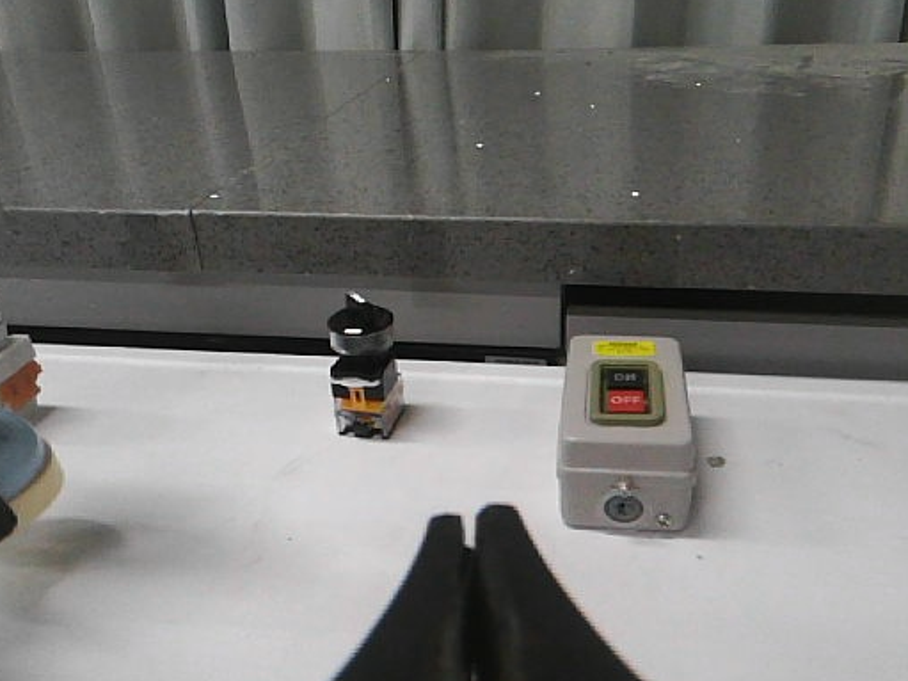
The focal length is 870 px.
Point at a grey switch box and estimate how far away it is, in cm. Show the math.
Position in the image: (626, 448)
Edges: (558, 433), (692, 433)
Size in the image = 692 - 558 = 134 px
Actual size ≈ 5.6 cm
Depth = focal length × actual size / size in the image = 870 × 5.6 / 134 = 36.4 cm
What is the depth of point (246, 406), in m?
0.506
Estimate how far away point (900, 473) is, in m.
0.424
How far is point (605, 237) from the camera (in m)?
0.483
